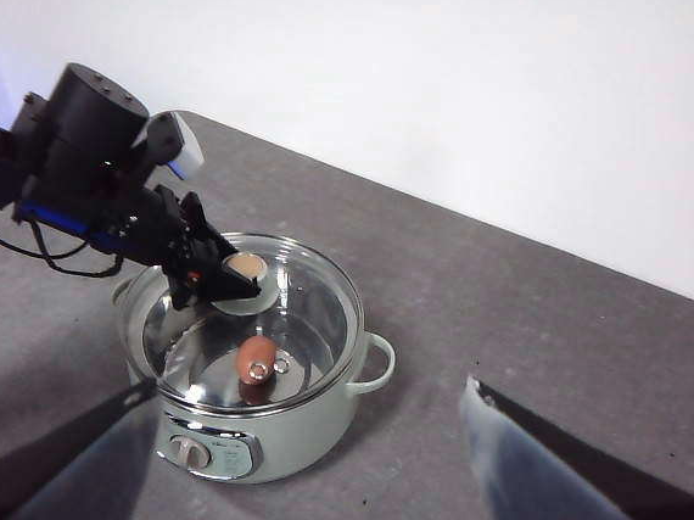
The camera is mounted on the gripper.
Question: Relative to the claw's center line in the wrist camera, how far up or down is the pot at (280, 446) (cm)?
Answer: 24.7 down

Question: Relative to where the hand is now, is the brown egg at (257, 357) left or right?
Answer: left

Question: Tell me whether the pot at (280, 446) sits left of the fingers. True or false?
Answer: True

Question: Depth estimate for the pot at (280, 446), please. In cm, please. Just the number.
Answer: 50.4

Question: How far forward is the brown egg at (257, 357), measured from the fingertips along where the gripper points (cm)? Just the number.
Answer: 38.5

